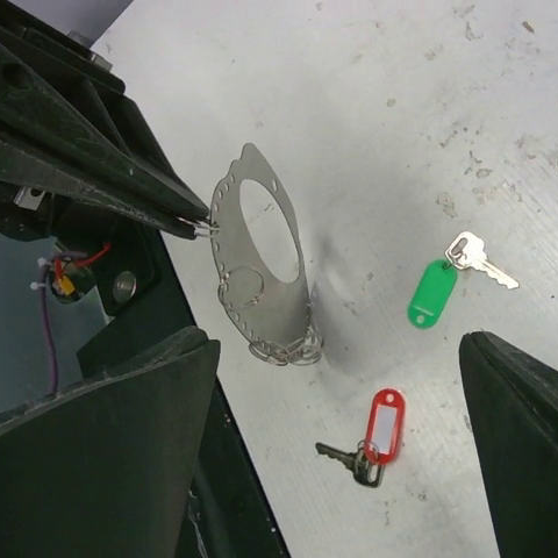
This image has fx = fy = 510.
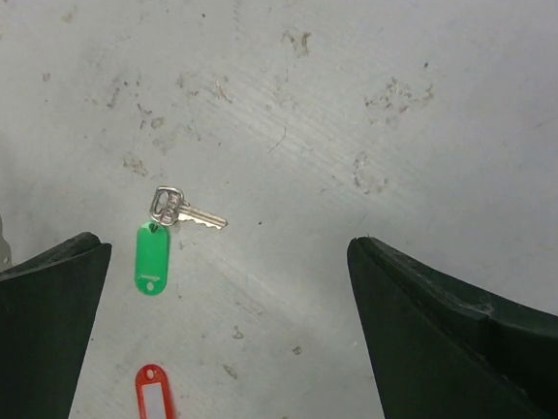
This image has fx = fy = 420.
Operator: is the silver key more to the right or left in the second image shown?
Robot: left
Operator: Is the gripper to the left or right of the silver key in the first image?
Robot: left
